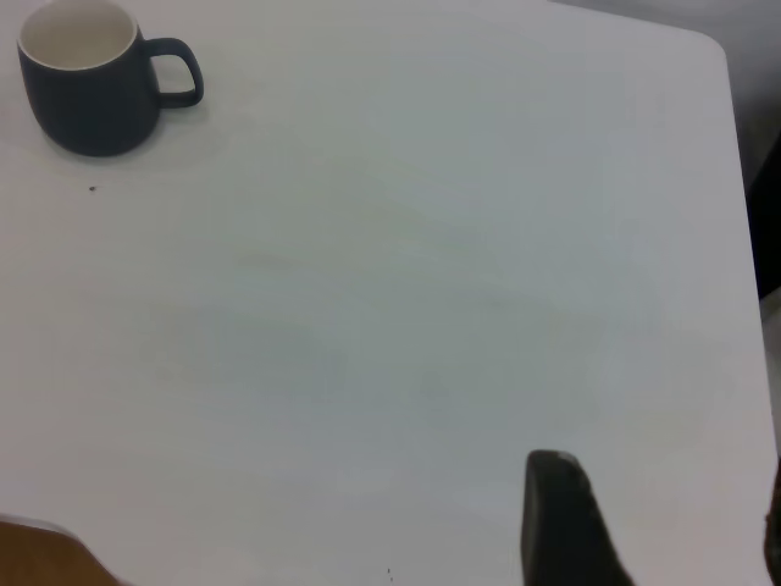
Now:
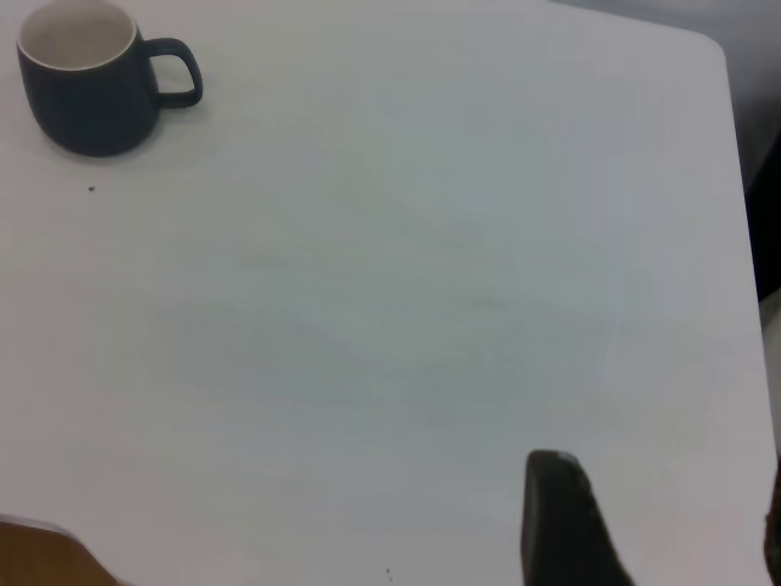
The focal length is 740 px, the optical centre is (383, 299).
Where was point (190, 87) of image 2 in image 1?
[191, 87]
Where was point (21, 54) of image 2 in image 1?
[22, 54]
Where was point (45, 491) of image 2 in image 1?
[46, 491]
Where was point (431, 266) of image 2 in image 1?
[431, 267]
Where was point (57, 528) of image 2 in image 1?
[58, 528]
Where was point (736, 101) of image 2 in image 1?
[737, 103]
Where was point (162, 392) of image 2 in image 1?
[163, 392]
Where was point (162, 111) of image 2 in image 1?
[163, 111]
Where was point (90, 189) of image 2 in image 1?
[91, 190]
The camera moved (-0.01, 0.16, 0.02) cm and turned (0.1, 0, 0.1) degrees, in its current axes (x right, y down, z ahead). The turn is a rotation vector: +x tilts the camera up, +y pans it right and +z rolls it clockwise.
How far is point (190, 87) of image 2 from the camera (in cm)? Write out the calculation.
Same point in image 1: (191, 87)
Lens distortion: small
Without the rotation = (191, 87) rotated by (-0.1, 0, -0.1) degrees = (191, 89)
Disparity in y = 89 - 87 = 2 px, too small to triangulate
Depth by eye ≈ 60.5 cm
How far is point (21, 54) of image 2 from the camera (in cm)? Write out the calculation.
Same point in image 1: (22, 54)
Lens distortion: small
Without the rotation = (22, 54) rotated by (-0.1, 0, -0.1) degrees = (22, 56)
Disparity in y = 56 - 54 = 2 px, too small to triangulate
Depth by eye ≈ 49.5 cm
